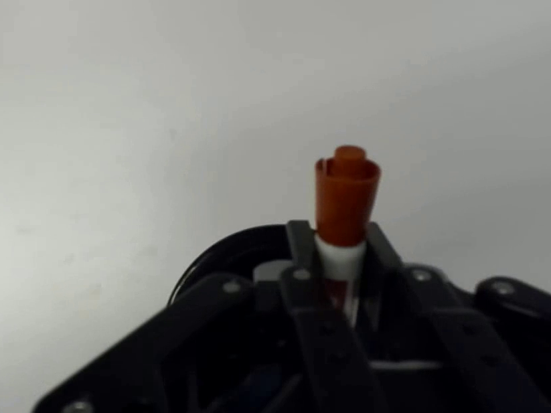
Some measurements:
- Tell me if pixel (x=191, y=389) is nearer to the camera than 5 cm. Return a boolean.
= False
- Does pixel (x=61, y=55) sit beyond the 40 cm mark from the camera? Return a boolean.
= False
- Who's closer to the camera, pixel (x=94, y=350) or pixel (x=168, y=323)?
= pixel (x=168, y=323)
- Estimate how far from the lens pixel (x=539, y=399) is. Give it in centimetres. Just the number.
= 8.0
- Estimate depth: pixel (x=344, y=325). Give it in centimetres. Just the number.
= 10.0
